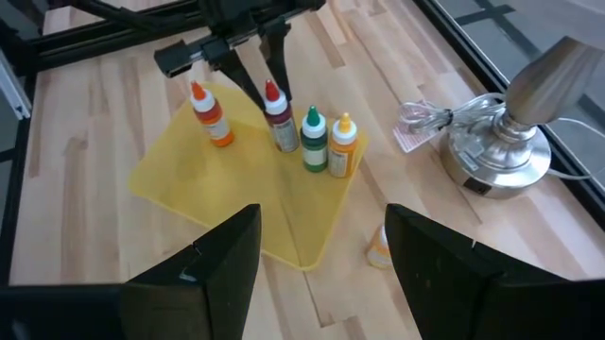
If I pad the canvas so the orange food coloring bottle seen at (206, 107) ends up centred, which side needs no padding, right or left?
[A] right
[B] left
A
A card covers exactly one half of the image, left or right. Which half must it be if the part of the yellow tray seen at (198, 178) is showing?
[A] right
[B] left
A
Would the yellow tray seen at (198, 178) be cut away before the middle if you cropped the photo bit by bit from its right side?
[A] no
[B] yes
A
